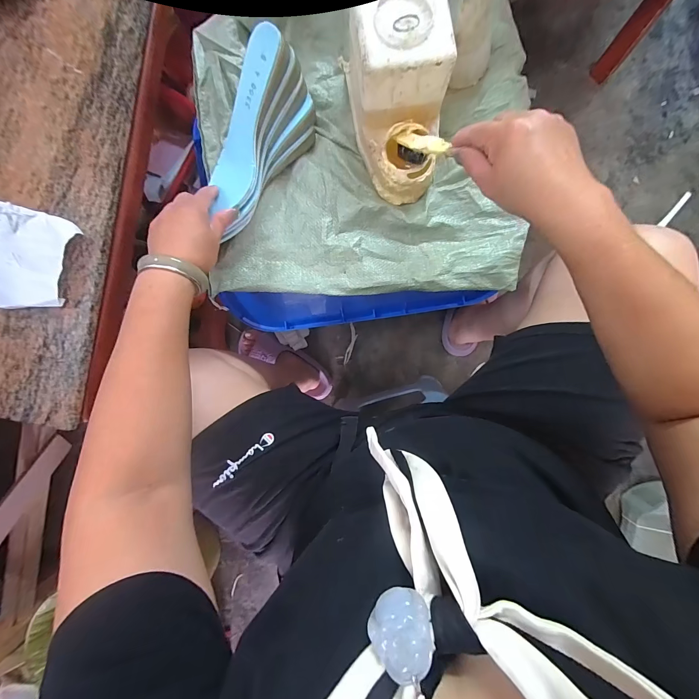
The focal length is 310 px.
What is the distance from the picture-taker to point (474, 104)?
434 millimetres

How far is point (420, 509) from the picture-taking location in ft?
0.643

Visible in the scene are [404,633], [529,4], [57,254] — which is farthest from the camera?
[529,4]

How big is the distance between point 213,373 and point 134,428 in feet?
0.521

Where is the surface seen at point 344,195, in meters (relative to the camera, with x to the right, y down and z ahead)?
(-0.007, -0.209, 0.421)

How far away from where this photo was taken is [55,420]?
0.395m

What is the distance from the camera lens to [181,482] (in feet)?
0.931

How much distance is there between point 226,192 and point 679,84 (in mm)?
1248

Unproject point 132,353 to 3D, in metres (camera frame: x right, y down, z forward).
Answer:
(-0.206, 0.003, 0.296)

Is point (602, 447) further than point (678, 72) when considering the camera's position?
No

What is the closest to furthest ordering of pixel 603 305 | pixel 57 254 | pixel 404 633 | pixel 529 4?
pixel 404 633, pixel 603 305, pixel 57 254, pixel 529 4

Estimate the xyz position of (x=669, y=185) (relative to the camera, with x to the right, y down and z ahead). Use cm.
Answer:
(86.3, -44.2, 83.8)

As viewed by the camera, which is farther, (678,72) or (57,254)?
(678,72)

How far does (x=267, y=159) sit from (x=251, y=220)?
0.081m

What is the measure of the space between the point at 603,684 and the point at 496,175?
0.330m

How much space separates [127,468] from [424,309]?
51.6cm

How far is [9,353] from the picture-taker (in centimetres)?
39.0

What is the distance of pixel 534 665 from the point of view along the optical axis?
0.440ft

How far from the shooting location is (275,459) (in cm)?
39.8

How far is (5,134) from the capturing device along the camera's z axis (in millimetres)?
379

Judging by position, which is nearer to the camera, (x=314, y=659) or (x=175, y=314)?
(x=314, y=659)

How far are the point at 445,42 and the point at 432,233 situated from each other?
0.196m

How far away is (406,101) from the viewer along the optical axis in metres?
0.378
